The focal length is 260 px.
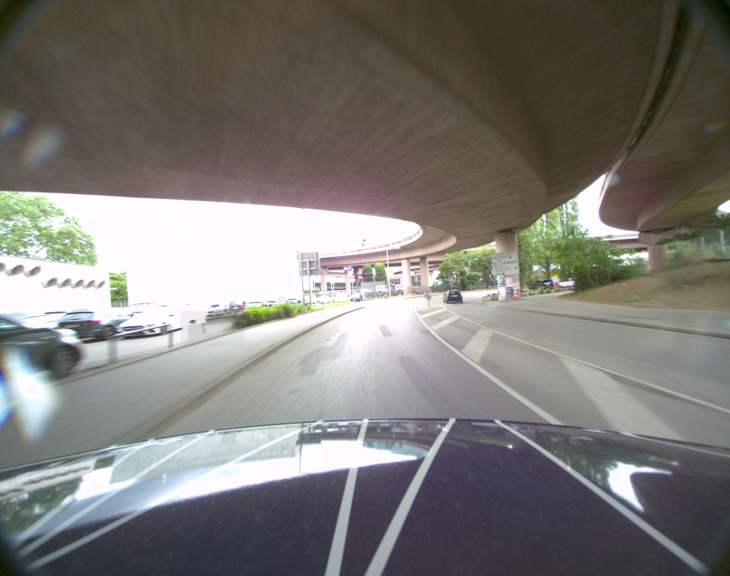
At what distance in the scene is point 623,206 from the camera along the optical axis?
31.6m

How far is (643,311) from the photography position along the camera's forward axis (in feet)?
39.1

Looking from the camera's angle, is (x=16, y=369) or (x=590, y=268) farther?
(x=590, y=268)

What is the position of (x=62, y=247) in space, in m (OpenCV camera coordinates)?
(-45.40, -6.54, 38.23)

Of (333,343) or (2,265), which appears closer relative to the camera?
(333,343)

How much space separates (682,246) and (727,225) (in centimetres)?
1258

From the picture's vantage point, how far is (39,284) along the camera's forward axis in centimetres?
2550

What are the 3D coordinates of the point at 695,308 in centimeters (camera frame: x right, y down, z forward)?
(1463, 79, 1139)

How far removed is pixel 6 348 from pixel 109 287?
4077 centimetres

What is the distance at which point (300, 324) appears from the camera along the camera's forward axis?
12.6 metres

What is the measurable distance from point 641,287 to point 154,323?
99.5ft

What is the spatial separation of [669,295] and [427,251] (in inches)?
1487

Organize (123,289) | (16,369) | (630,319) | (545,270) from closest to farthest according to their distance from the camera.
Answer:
(16,369) → (630,319) → (545,270) → (123,289)

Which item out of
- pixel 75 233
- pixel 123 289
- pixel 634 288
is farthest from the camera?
pixel 123 289

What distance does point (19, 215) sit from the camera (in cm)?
3423

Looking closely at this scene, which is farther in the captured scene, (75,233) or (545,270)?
(545,270)

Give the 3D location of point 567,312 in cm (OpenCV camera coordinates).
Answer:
(1063, 116, 1354)

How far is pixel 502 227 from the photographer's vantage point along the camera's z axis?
2490cm

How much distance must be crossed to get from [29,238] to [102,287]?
14.5m

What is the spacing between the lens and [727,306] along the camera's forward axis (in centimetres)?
1074

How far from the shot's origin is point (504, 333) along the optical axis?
9078 millimetres

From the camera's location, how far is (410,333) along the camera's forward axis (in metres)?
9.62

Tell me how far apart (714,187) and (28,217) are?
232ft
